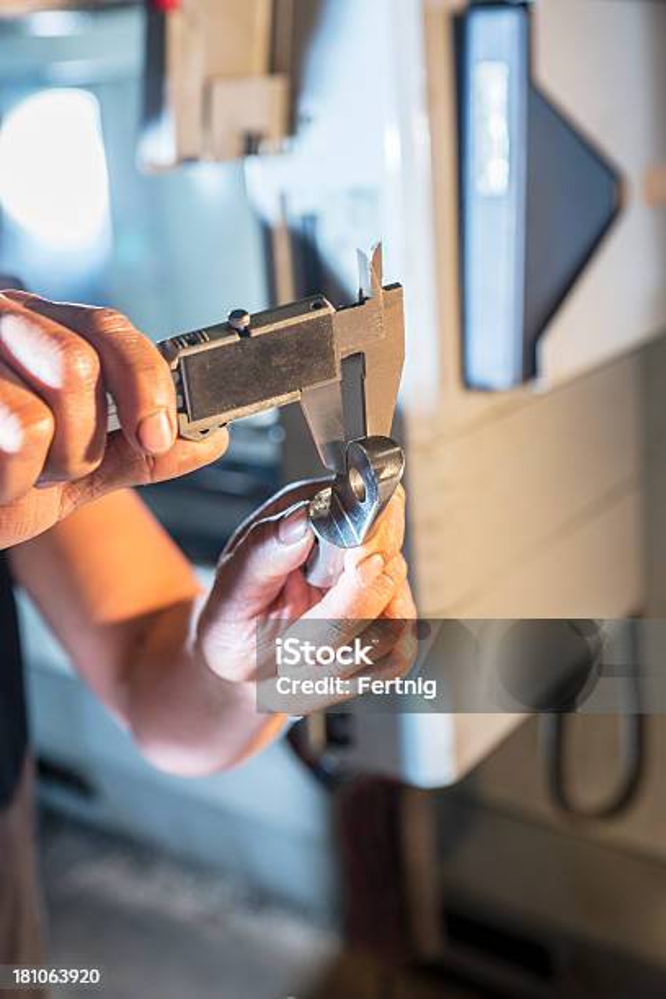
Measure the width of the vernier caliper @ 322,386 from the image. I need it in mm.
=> ~78mm
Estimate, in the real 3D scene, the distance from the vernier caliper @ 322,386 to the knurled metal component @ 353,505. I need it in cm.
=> ~5.4cm
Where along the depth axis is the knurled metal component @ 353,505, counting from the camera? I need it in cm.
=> ~60.4cm
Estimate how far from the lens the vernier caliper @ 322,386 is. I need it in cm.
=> ~56.7cm
